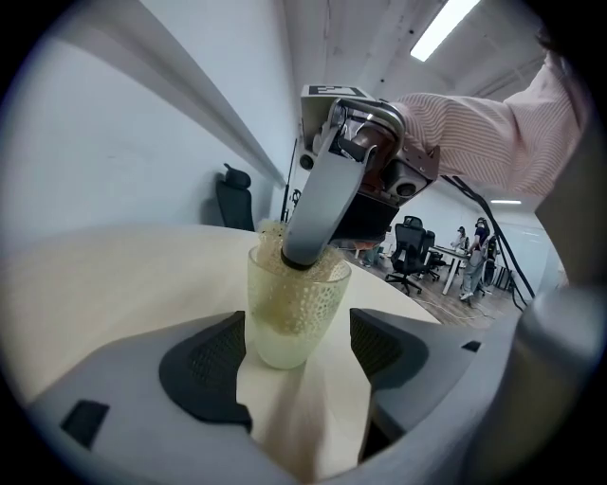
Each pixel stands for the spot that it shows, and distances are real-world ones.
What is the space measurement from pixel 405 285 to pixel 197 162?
2.803m

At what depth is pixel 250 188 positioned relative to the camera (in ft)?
5.477

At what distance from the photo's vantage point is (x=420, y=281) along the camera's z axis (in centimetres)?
233.5

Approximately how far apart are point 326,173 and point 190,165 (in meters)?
0.992

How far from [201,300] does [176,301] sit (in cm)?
3.4

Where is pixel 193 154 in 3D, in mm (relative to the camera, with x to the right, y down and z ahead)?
(-653, -525, 671)

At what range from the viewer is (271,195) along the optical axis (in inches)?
108.09

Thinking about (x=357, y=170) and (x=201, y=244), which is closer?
(x=357, y=170)

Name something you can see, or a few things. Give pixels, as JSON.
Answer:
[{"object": "yellow-green dimpled cup", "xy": [295, 307]}]

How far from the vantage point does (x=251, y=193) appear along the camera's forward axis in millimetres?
1758

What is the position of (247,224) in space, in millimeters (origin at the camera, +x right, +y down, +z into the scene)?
(-482, -146, 1238)

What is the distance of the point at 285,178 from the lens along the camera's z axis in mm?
2797

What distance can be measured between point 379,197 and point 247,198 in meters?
1.318

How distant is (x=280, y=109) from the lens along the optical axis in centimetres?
150.2

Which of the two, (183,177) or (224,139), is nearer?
(183,177)

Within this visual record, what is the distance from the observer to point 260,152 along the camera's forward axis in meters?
1.431

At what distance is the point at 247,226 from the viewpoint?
123.5 centimetres

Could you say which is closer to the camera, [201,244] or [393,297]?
[393,297]
